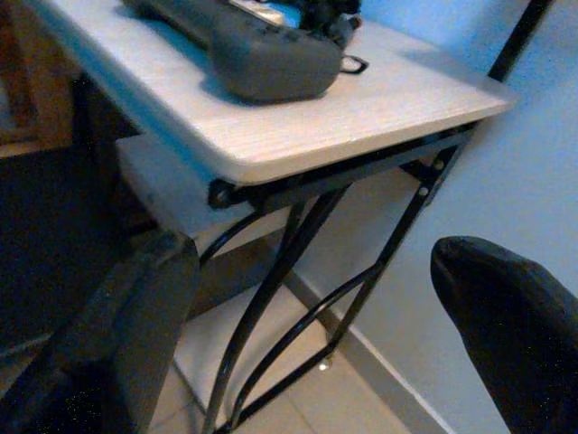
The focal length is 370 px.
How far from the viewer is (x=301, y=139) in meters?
0.204

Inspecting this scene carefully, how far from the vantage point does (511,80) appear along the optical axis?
0.463 m

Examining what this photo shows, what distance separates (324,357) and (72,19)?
76.7cm

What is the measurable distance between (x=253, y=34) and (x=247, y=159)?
0.073 meters

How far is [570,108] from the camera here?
431 mm

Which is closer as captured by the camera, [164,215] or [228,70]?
[228,70]

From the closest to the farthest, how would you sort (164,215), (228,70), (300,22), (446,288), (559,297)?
(559,297) → (446,288) → (228,70) → (300,22) → (164,215)

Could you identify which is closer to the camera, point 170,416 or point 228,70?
point 228,70

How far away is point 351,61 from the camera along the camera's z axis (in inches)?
13.24

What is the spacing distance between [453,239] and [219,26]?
0.569ft

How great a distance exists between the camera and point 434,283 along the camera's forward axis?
99 millimetres

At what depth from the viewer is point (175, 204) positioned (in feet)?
2.102

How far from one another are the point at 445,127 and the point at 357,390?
0.713 m

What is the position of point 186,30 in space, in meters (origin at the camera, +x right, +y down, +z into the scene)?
(-0.072, -0.129, 0.252)

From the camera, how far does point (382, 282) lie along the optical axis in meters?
0.743

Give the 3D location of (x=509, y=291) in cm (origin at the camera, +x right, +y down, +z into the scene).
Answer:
(4.3, 1.5, 7.0)

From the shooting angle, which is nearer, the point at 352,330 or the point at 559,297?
the point at 559,297

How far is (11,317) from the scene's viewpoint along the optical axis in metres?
0.379

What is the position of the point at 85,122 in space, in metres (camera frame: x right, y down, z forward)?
(-0.397, -0.179, 0.702)

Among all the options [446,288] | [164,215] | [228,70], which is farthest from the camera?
[164,215]

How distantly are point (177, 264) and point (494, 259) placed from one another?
6.9cm

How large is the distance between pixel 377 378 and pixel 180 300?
2.795 ft

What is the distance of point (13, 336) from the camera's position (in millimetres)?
363
